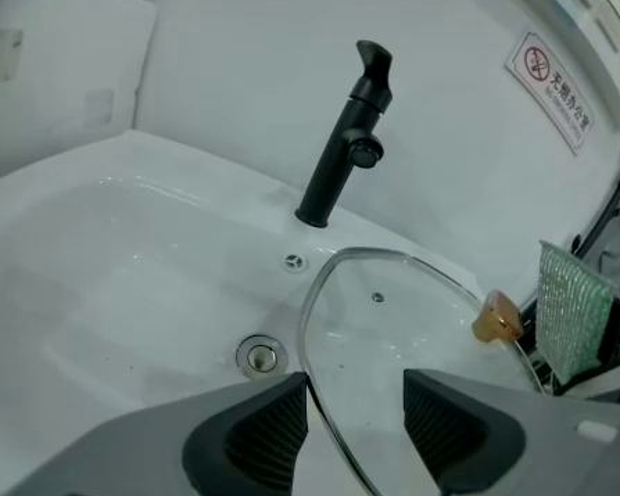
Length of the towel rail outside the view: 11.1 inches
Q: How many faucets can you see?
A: I can see one faucet.
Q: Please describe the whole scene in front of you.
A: I'm looking down at a glossy white sink with a black faucet and a metal drain, and my two gripper fingers are at the bottom of the view. A clear lid with a metal rim and a brownish-orange knob lies partly over the basin. A pale green sponge sits at the right, and a no-smoking sign is on the wall above it.
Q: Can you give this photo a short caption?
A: A gripper reaches over a white sink with a glass lid resting in it.
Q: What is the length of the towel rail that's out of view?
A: The towel rail is 11.1 inches long.
Q: What's the range from the camera to pixel x=254, y=169, in cm?
A: 35.6 centimeters
Q: Please report the distance between the lens and the drain @ x=260, y=358. Use cm.
A: 24.5 centimeters
